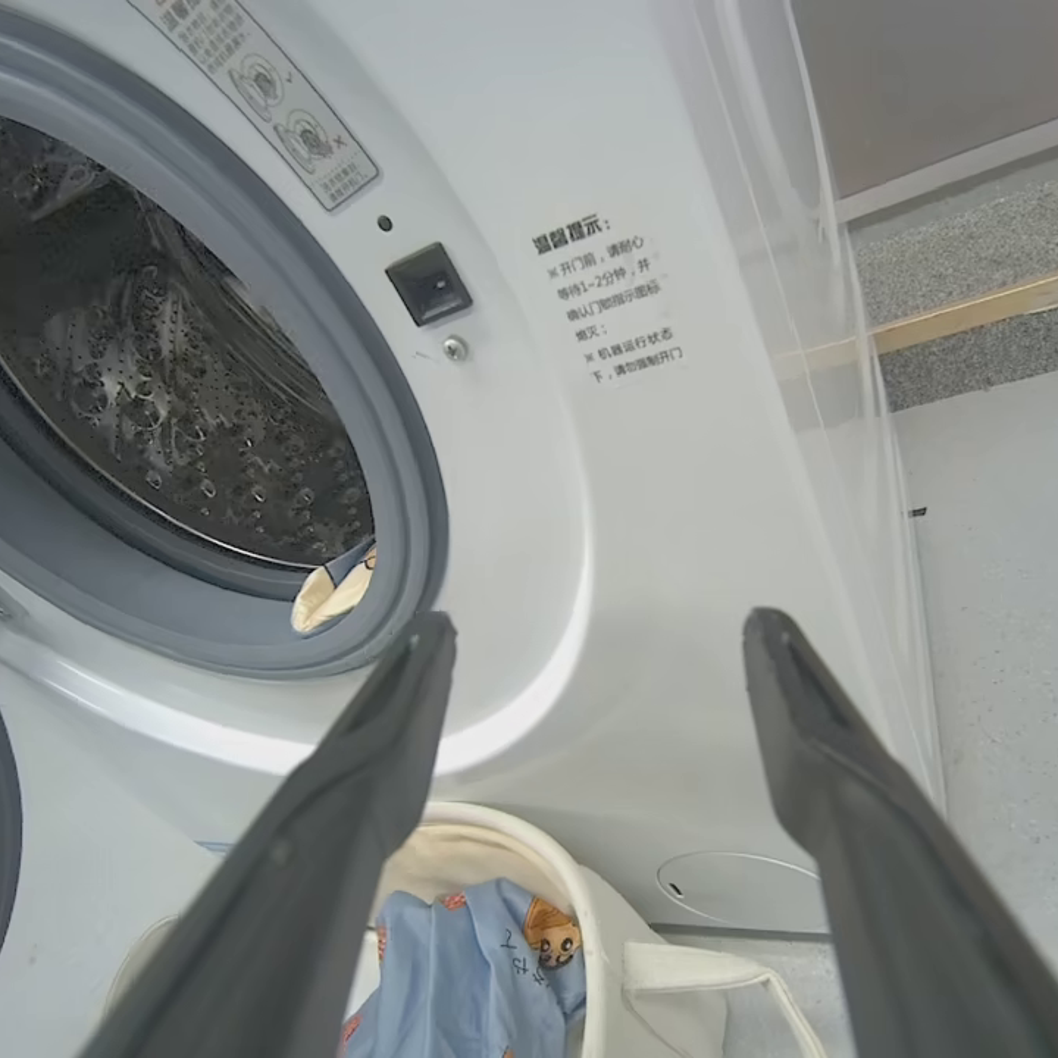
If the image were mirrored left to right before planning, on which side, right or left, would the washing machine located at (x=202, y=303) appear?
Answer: right
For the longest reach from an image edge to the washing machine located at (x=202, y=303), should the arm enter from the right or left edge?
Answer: right
